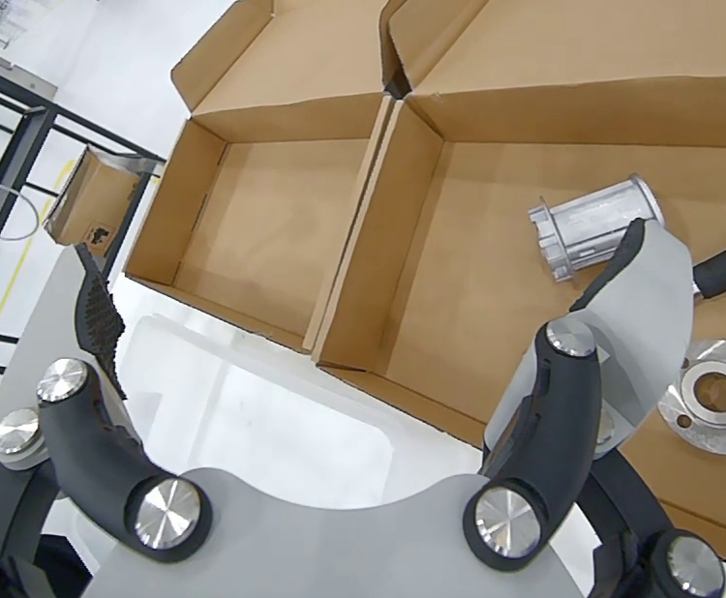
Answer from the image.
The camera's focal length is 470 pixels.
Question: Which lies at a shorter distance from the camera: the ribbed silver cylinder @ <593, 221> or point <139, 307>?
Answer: ribbed silver cylinder @ <593, 221>

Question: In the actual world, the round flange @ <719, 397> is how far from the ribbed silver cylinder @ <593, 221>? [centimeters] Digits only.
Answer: 10.5

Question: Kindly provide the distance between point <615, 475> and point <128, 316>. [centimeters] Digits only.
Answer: 65.9

